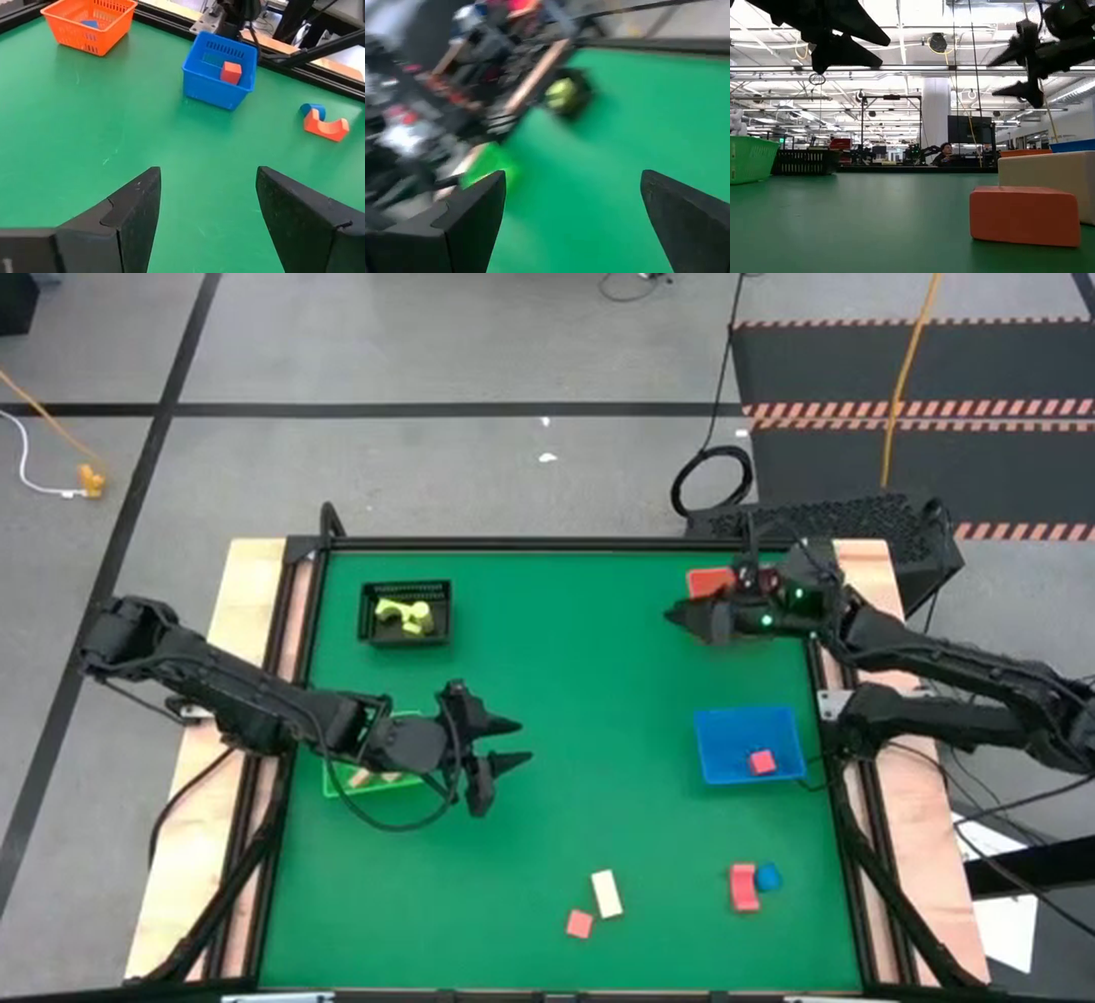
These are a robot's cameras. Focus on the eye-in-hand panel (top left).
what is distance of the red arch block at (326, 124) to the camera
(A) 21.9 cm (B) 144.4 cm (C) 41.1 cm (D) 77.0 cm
C
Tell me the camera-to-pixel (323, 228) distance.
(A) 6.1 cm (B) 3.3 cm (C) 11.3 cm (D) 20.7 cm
A
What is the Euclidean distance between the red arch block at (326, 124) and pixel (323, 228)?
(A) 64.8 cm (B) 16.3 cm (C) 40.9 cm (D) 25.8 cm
C
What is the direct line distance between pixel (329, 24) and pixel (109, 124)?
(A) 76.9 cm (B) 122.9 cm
A
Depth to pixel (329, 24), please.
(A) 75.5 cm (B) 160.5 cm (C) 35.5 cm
A
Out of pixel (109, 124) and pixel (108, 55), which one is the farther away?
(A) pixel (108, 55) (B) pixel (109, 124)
A
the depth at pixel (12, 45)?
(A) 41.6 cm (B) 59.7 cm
A
